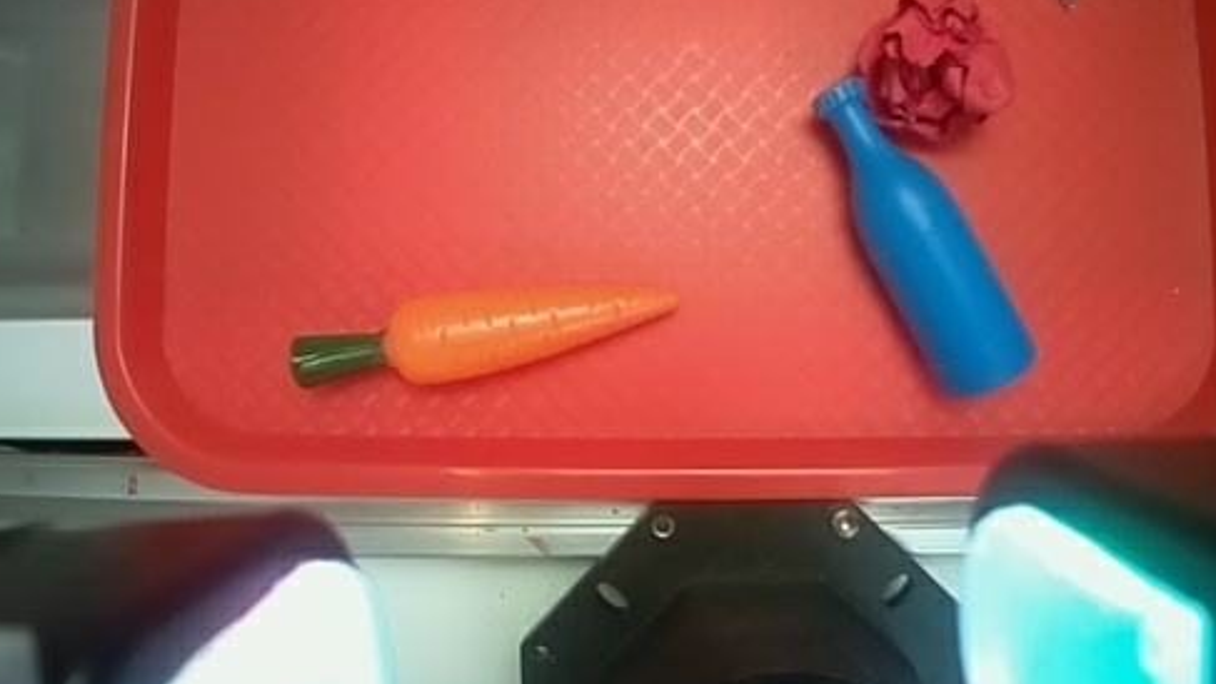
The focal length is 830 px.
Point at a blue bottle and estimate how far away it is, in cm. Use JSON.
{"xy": [922, 243], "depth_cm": 26.5}
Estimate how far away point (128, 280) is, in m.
0.272
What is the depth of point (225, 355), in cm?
28.2
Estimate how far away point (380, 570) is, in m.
0.280
